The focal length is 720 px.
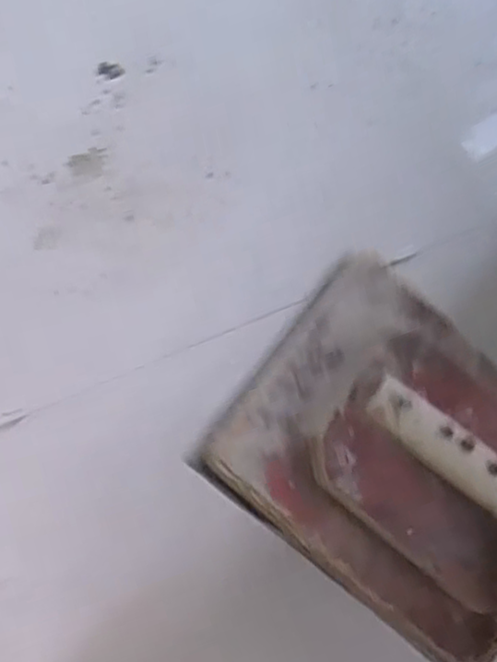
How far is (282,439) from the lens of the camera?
383 mm

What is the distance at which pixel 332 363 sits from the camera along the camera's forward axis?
0.396m

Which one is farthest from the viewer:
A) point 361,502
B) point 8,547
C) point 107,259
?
point 107,259

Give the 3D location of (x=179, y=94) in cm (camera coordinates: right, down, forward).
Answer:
(-6.6, -22.8, 74.6)

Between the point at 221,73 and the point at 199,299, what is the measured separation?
0.791 feet

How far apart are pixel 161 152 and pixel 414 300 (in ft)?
1.247

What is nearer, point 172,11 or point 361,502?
point 361,502

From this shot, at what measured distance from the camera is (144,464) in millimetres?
615

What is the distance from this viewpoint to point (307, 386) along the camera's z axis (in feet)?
1.282

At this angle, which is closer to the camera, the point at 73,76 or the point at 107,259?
the point at 107,259

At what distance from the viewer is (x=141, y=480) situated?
2.004ft

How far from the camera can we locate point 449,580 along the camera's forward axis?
14.87 inches

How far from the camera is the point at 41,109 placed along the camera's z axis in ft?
2.467

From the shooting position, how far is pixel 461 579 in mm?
378

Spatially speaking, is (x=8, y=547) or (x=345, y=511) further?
(x=8, y=547)

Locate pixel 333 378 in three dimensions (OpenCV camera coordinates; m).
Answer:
(0.047, 0.027, 0.392)

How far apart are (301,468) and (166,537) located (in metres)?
0.259

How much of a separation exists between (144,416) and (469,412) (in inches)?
12.53

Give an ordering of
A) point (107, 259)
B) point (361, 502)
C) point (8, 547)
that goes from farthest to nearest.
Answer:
1. point (107, 259)
2. point (8, 547)
3. point (361, 502)

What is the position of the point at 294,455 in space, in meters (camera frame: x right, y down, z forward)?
(0.025, 0.068, 0.383)

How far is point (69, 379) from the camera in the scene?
63.4cm

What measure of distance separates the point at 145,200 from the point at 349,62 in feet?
0.875

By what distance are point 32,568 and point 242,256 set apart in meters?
0.323
